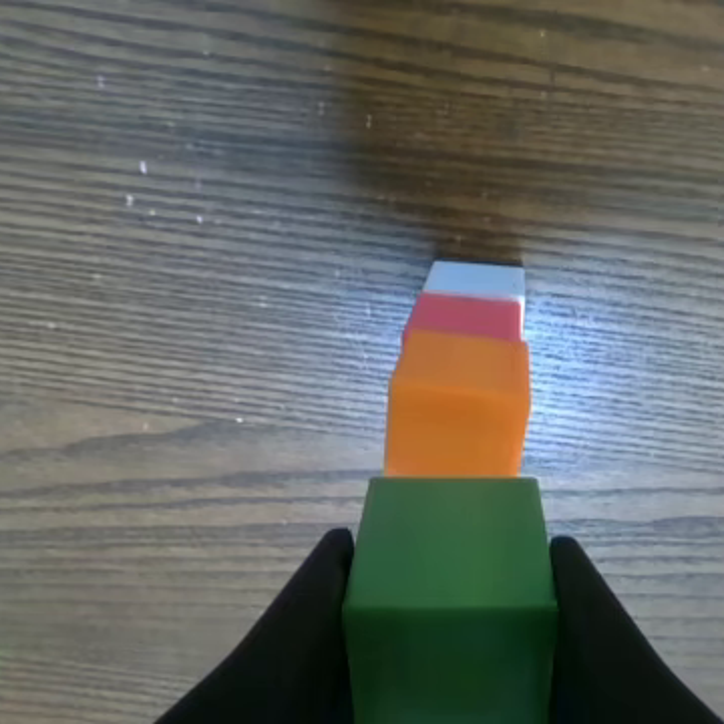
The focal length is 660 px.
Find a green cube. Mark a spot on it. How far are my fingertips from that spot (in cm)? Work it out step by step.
Where the fingertips would meet: at (459, 571), depth ≈ 9.9 cm
Green cube: at (449, 600), depth ≈ 8.1 cm
Forward = object depth - fingertip depth = 8.1 - 9.9 = -1.8 cm
Right of the fingertips ≈ -0.1 cm
Down from the fingertips ≈ -0.2 cm
Straight-line distance = √(forward² + right² + down²) = √((-1.8)² + (-0.1)² + (-0.2)²) = 1.8 cm
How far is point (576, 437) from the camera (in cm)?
20.7
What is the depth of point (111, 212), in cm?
18.8
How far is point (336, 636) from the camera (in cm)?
7.7
